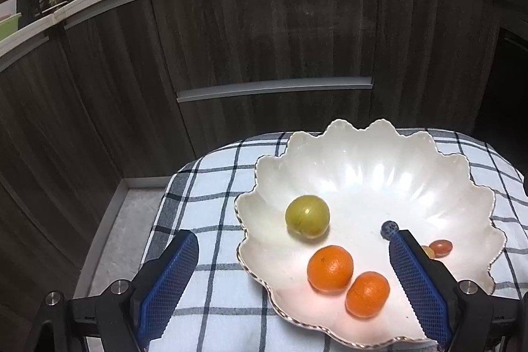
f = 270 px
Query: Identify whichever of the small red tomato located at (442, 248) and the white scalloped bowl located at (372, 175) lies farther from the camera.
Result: white scalloped bowl
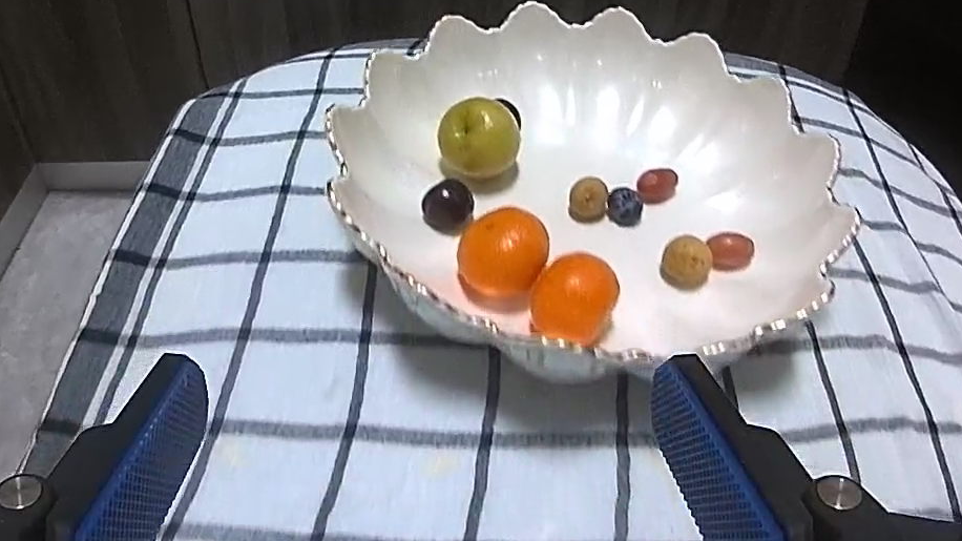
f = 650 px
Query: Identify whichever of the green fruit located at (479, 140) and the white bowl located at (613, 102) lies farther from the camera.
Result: white bowl
